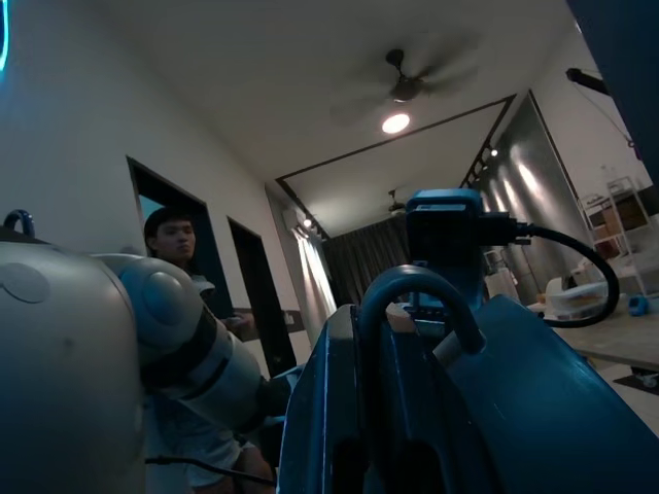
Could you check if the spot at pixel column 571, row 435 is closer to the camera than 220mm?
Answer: yes
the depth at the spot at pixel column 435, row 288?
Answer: Somewhere near 91mm.
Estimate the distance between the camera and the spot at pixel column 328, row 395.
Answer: It's roughly 71mm from the lens.
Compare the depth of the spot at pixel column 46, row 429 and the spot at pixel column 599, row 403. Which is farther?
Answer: It's the spot at pixel column 46, row 429.
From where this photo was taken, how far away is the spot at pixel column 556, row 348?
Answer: Roughly 97mm.
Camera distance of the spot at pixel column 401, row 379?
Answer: 72mm or so.
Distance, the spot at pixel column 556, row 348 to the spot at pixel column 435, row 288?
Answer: That's roughly 34mm.
